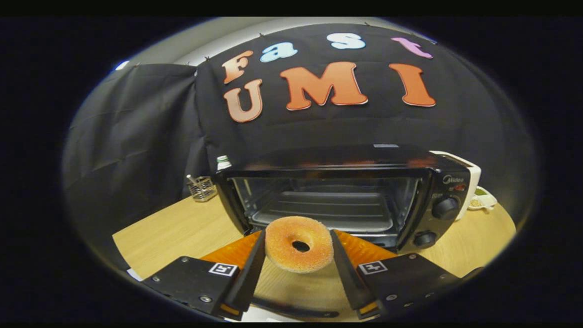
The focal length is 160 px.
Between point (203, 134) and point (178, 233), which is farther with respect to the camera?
point (203, 134)

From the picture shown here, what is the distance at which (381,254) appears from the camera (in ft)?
0.272

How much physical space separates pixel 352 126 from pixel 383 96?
21.9 cm

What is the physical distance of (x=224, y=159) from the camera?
529 millimetres

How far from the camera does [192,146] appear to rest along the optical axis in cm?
95.4

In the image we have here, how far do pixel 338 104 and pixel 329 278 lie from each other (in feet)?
2.302

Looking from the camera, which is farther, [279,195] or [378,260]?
[279,195]

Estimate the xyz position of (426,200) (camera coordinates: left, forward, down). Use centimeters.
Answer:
(-13.3, 11.6, 3.8)

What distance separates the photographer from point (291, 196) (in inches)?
13.51

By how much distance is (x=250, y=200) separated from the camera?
0.906 feet

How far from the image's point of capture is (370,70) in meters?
0.538

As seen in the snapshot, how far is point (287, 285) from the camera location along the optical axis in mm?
160

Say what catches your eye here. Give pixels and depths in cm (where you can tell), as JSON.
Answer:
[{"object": "toaster oven", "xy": [344, 197], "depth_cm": 29.6}, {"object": "wire mesh holder", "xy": [202, 188]}, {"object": "light wooden table", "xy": [184, 229], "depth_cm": 35.4}, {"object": "pale ceiling strip", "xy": [234, 32]}, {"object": "sugared doughnut", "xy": [299, 243]}]

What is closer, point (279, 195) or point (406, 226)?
point (406, 226)

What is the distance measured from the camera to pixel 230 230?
33.8cm

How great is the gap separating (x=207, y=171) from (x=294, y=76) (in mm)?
864

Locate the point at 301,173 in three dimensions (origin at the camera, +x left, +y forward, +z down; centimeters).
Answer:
(-1.1, 17.7, 1.2)

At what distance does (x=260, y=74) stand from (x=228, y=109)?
0.311 metres
